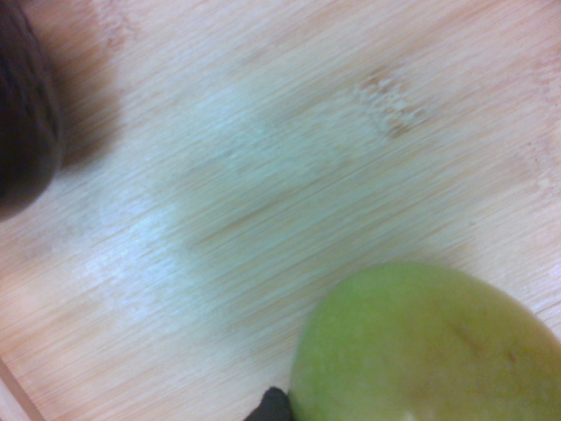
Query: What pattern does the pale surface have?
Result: Streaky wood grain
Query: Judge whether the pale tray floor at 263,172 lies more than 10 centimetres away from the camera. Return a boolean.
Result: true
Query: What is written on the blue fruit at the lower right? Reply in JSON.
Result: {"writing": null, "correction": "The fruit at the lower right is green, not blue, and no writing is visible on it."}
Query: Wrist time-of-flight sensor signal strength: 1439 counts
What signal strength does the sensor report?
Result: The sensor reports a signal strength of 1439 counts.
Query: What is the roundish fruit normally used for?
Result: It is normally eaten as food.
